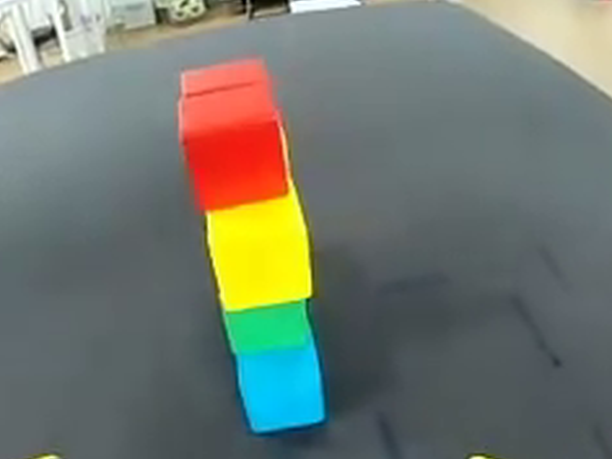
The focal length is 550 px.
Would the yellow cube at (258, 242) make it through a 1.3 centimeters-wide passage? (yes/no) Answer: no
Tell me how far into the scene the yellow cube at (258, 242) sits, measured from the camera. Use cm. A rough figure will do. Answer: 17 centimeters
